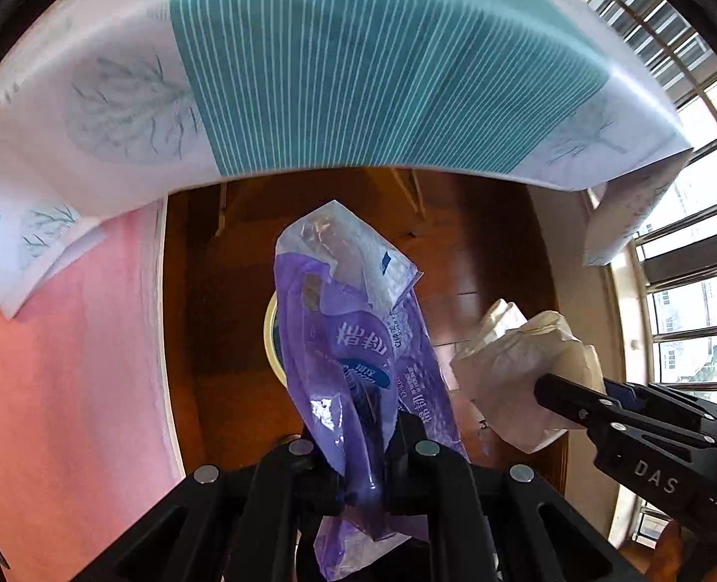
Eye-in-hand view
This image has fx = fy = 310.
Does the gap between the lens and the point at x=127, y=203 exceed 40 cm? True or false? False.
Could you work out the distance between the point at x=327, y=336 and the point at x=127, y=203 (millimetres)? ~211 mm.
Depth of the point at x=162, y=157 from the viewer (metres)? ~0.149 m.
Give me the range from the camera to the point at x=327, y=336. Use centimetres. ~8.2 cm.
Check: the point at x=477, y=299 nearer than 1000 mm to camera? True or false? True.
